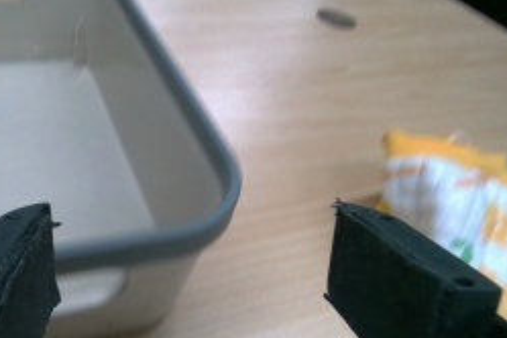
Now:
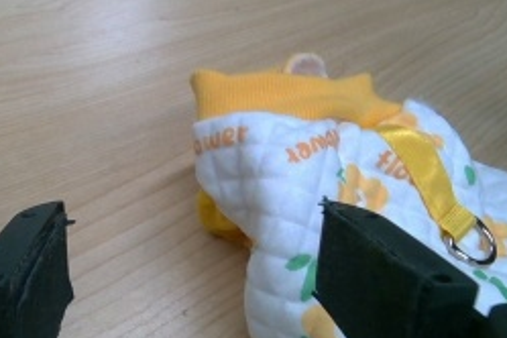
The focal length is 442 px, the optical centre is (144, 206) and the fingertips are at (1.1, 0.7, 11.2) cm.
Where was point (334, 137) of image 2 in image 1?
[484, 181]
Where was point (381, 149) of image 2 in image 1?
out of view
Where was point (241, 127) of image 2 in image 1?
[423, 161]
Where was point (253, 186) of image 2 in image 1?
[427, 201]
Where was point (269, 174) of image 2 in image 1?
[440, 193]
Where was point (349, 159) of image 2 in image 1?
[493, 197]
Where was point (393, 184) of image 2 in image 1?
out of view
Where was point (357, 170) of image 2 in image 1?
[497, 205]
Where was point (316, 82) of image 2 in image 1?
[469, 152]
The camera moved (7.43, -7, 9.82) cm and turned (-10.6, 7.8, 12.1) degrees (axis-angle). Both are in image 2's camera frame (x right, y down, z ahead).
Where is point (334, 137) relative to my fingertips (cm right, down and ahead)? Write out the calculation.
Match in image 1: (484, 181)
Lens distortion: small
With the camera's turn undone = (484, 181) rotated by (10.6, -7.8, -12.1) degrees = (388, 41)
Shift in y = 41 - 137 = -96 px
Pixels from centre = 41 - 206 = -165 px
Depth = (focal length × move down - pixels from centre × move ahead) / shift = (442 × (-7) - (-165) × 9.82) / (-96) = (-3094 - (-1620.3)) / (-96) = -1473.7 / (-96) = 15.4 cm
Right of the camera = (x - centre x) × depth / focal length = (334 - 144) × 15.4 / 442 = 6.6 cm
Down from the camera = (y - centre y) × depth / focal length = (137 - 206) × 15.4 / 442 = -2.4 cm
Offset = (right, down, depth) - fingertips = (6.6, -2.4, 15.4) - (1.1, 0.7, 11.2) = (5.5, -3.1, 4.2) cm
Is that point where the fingertips would close? no
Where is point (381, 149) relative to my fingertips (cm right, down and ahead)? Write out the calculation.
Match in image 1: out of view, so can't triangulate
Depth ≈ 16.3 cm
Right of the camera = (x - centre x) × depth / focal length = (381 - 144) × 16.3 / 442 = 8.7 cm
Down from the camera = (y - centre y) × depth / focal length = (149 - 206) × 16.3 / 442 = -2.1 cm
Offset = (right, down, depth) - fingertips = (8.7, -2.1, 16.3) - (1.1, 0.7, 11.2) = (7.6, -2.8, 5.1) cm
Is that point where the fingertips would close? no
